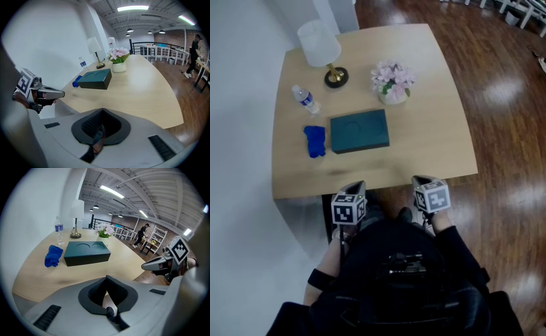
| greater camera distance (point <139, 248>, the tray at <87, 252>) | point <139, 248> |
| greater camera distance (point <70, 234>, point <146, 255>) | point <146, 255> |
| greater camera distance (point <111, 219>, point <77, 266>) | point <111, 219> |
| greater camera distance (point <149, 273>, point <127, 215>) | point <127, 215> |
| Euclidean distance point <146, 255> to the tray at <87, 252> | 3.12 meters |
